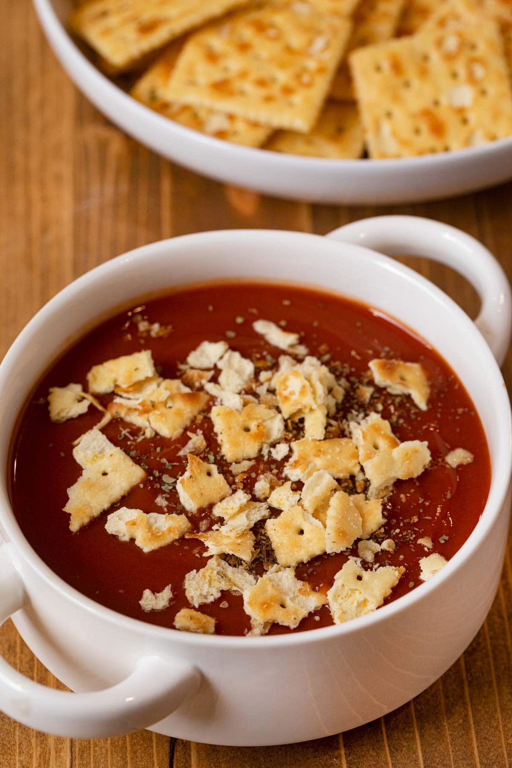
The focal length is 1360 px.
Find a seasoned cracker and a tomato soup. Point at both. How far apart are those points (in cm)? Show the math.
Seasoned cracker: pixel (195, 114), depth: about 40.2 cm
Tomato soup: pixel (249, 459), depth: about 29.6 cm
Gap in the image plane: about 9.7 cm
Depth gap = 40.2 - 29.6 = 10.6 cm
Distance = sqrt(gap in the image plane^2 + depth gap^2) = sqrt(9.7^2 + 10.6^2) = 14.4 cm
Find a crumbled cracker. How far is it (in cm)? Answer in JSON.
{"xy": [99, 478], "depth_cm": 28.8}
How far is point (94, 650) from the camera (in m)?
0.262
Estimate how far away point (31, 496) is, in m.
0.288
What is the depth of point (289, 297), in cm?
32.7
